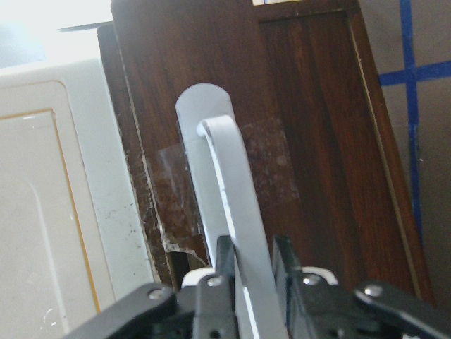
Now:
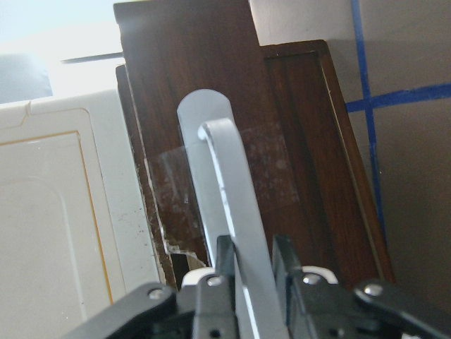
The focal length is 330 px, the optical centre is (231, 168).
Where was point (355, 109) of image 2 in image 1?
[392, 82]
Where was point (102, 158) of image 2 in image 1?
[83, 143]
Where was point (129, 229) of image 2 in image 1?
[118, 228]
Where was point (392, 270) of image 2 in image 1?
[427, 273]
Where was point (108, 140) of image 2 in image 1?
[90, 120]
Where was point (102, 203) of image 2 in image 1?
[85, 197]
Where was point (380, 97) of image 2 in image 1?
[427, 68]
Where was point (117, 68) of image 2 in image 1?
[99, 29]
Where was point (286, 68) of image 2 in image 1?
[308, 30]
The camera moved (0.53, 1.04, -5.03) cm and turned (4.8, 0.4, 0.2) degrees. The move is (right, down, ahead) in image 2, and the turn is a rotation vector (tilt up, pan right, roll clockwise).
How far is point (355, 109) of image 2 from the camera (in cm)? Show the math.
Match in image 1: (392, 82)
Lens distortion: small
With the camera's turn undone = (392, 82) rotated by (-4.8, -0.4, -0.2) degrees = (386, 111)
Disparity in x = 386 − 355 = 31 px
Pixels from centre = 386 − 231 = 155 px
Depth = (focal length × move right − pixels from centre × move ahead) ÷ disparity = (330 × 0.53 − 155 × (-5.03)) ÷ 31 = (174.9 − (-779.65)) ÷ 31 = 954.55 ÷ 31 = 30.8 cm
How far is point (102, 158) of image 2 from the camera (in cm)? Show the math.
Match in image 1: (83, 143)
Lens distortion: small
With the camera's turn undone = (83, 143) rotated by (-4.8, -0.4, -0.2) degrees = (81, 171)
Disparity in x = 81 − 102 = -21 px
Pixels from centre = 81 − 231 = -150 px
Depth = (focal length × move right − pixels from centre × move ahead) ÷ disparity = (330 × 0.53 − (-150) × (-5.03)) ÷ (-21) = (174.9 − 754.5) ÷ (-21) = -579.6 ÷ (-21) = 27.6 cm
